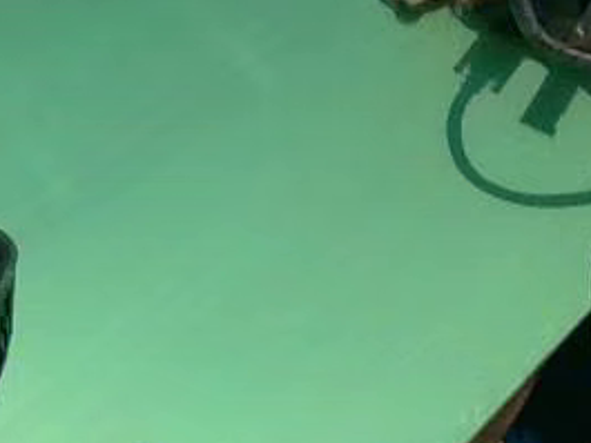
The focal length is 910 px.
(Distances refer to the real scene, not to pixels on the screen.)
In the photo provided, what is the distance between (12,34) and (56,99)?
45 millimetres

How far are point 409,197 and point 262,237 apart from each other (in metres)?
0.059

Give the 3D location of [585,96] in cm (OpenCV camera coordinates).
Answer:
(11.9, -5.1, 37.9)

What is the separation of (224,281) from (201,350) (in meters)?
0.028

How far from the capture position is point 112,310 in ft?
1.023

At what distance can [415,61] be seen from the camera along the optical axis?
0.386 meters

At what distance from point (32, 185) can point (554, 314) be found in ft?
0.645

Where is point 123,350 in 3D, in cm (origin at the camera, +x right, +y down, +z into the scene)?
(-5.8, 4.4, 30.3)

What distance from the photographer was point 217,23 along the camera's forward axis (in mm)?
394

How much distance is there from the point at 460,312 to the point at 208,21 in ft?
0.559

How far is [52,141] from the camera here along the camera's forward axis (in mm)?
353

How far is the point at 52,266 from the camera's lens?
32.0cm

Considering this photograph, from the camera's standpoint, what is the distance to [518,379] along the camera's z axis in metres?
0.308

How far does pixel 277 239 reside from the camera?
13.12 inches

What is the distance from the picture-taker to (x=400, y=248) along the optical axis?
0.334 metres

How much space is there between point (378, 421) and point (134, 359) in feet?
0.271

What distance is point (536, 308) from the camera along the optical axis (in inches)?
12.72

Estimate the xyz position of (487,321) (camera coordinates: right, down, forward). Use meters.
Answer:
(0.066, 0.035, 0.319)
